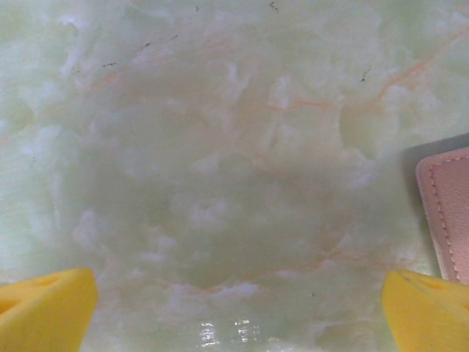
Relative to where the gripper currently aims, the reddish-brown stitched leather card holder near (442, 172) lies 7 cm to the right and 2 cm up.
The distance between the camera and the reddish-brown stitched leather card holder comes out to 10 cm.
